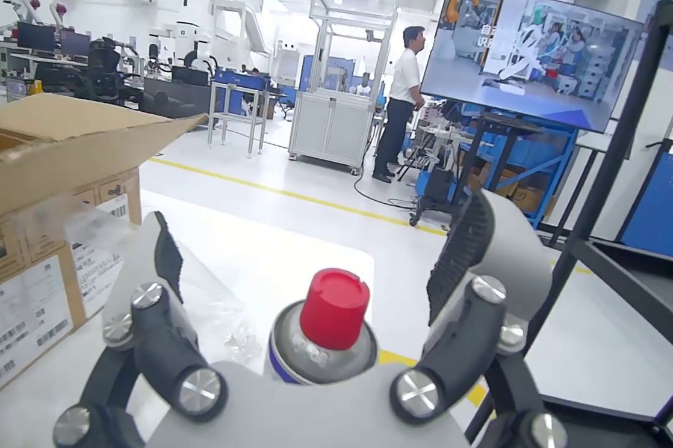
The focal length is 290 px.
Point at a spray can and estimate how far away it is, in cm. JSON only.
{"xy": [321, 340], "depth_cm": 14.0}
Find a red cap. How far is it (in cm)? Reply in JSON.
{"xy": [337, 298], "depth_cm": 13.9}
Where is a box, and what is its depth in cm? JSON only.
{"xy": [21, 287], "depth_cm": 23.5}
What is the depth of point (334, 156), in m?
3.632
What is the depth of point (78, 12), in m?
5.536
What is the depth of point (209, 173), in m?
2.769
